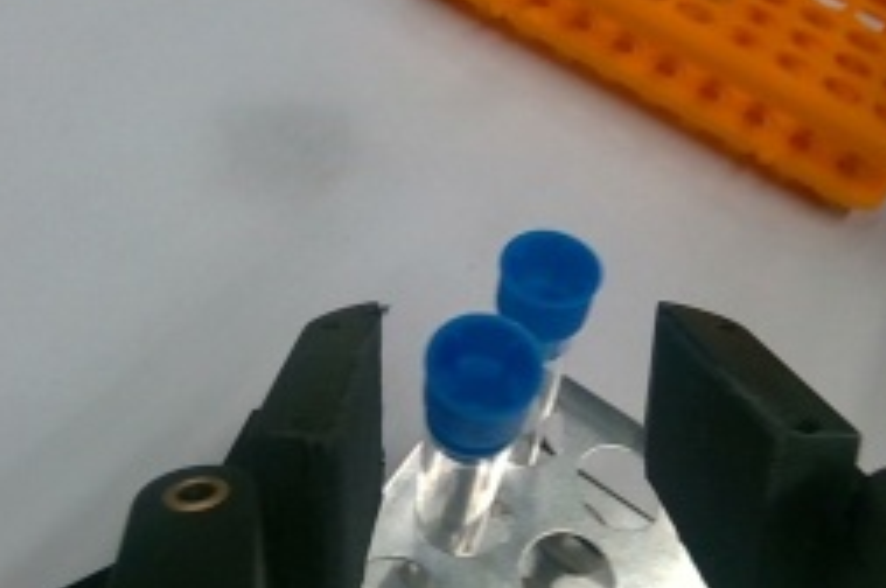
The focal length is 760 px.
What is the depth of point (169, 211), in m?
0.265
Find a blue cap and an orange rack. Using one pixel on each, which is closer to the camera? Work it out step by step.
Blue cap: pixel (481, 390), depth ~ 10.2 cm
Orange rack: pixel (800, 68), depth ~ 31.3 cm
Compare the depths: 10.2 < 31.3
Closer: blue cap
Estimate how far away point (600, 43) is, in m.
0.338
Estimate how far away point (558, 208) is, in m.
0.303
